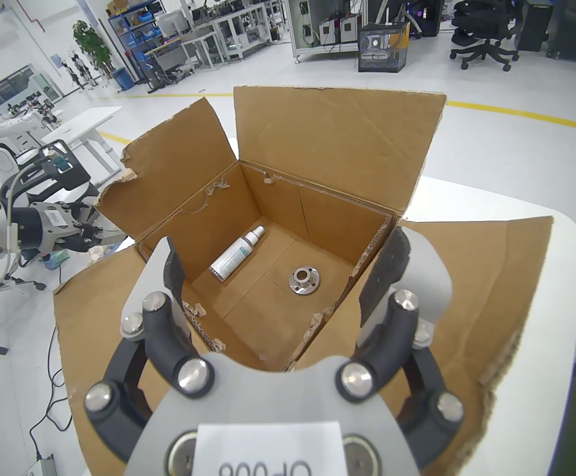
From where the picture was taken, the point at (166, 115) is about 313 centimeters away.
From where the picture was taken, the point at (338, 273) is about 38 centimeters away.
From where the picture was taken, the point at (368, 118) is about 23 centimeters away.
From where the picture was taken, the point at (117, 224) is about 31 centimeters away.
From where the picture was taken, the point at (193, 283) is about 45 centimeters away.
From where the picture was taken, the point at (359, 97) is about 22 centimeters away.
